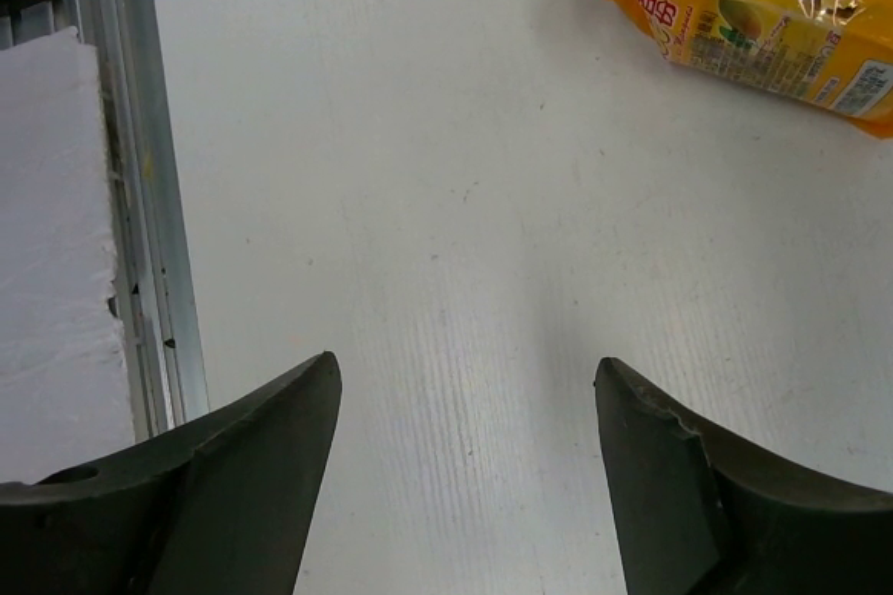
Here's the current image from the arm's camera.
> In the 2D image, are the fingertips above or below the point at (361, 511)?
above
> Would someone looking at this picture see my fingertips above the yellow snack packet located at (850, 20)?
no
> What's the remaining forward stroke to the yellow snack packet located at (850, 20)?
4.8 in
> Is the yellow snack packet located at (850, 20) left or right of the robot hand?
right
